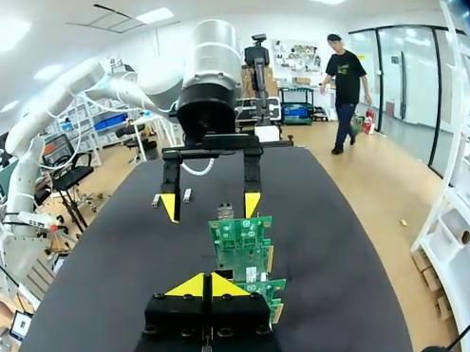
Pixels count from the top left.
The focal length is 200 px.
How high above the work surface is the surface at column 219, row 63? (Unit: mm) 302 millimeters
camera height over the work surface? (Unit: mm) 279 millimeters
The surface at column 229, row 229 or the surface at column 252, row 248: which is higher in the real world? The surface at column 229, row 229
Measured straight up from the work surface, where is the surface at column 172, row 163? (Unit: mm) 177 millimeters
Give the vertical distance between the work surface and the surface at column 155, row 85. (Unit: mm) 290 millimeters
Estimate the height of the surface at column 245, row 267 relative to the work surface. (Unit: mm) 66 millimeters
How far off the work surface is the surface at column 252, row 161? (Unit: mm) 170 millimeters
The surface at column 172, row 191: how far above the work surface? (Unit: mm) 152 millimeters
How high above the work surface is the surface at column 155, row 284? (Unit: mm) 0 millimeters
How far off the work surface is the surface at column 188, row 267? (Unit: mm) 0 millimeters
